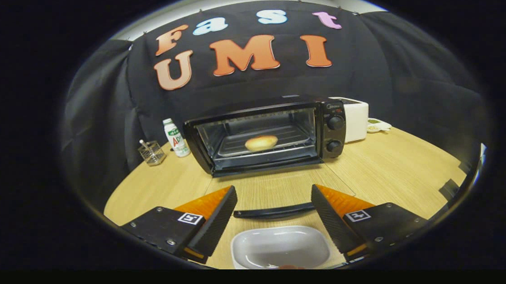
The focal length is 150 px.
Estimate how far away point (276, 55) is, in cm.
67.3
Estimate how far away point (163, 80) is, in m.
0.648
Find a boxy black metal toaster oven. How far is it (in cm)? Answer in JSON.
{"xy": [294, 123], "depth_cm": 50.0}
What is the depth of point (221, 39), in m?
0.590
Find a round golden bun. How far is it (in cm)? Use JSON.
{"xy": [263, 142], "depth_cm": 32.9}
